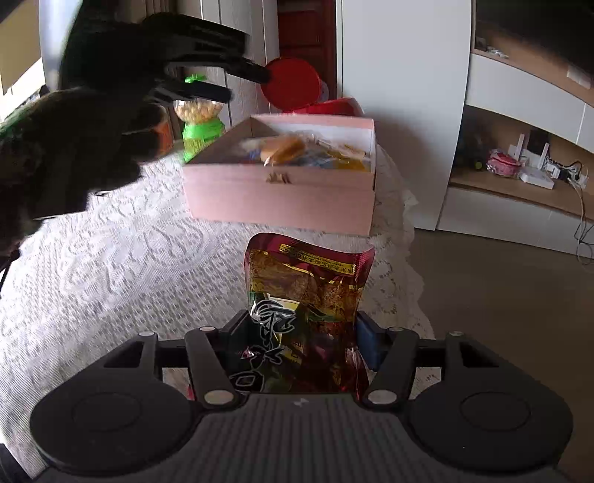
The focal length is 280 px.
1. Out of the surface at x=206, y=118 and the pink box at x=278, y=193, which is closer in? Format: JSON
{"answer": "pink box at x=278, y=193"}
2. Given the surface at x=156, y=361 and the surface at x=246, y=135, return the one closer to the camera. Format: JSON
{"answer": "surface at x=156, y=361"}
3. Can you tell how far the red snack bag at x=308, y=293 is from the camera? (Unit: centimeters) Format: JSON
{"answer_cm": 12.3}
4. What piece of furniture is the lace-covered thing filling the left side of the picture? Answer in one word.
Table
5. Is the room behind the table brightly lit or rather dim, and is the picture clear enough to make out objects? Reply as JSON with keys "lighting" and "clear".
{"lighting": "rather dim", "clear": true}
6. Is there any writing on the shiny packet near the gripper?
Yes, there is.
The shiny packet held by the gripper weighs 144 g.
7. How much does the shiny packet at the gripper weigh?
The shiny packet weighs 144 g.
